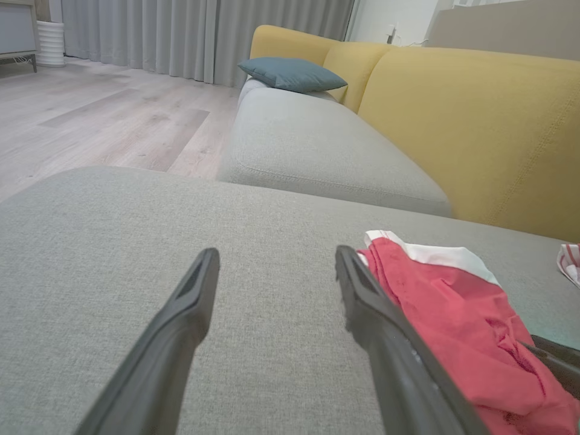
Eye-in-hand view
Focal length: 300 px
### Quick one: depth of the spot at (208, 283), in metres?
0.089 metres

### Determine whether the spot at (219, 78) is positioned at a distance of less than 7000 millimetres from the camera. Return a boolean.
true

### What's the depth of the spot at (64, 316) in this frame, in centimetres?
20.1 centimetres

